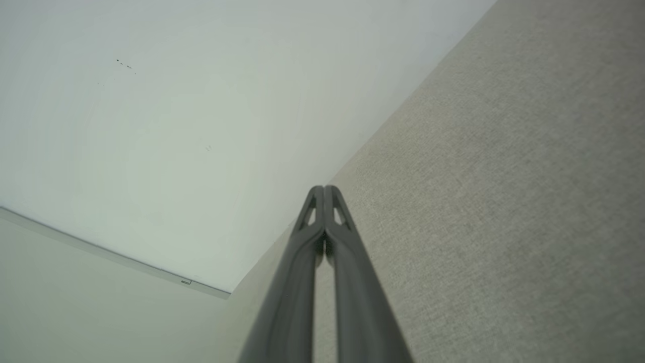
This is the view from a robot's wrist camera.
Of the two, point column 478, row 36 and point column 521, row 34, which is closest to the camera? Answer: point column 521, row 34
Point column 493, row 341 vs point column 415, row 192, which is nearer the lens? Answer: point column 493, row 341
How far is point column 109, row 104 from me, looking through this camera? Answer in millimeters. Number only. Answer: 530
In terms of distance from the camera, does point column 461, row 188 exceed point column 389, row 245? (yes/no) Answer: no
